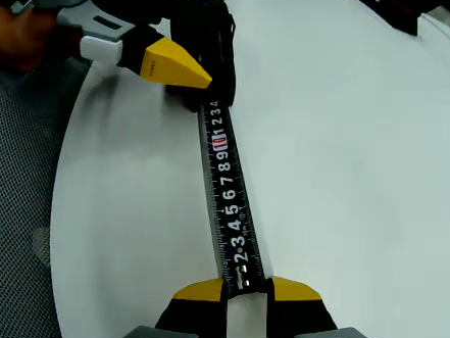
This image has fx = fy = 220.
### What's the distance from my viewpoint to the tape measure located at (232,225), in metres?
Approximately 0.121m

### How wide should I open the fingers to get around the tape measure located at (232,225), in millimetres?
Approximately 24mm

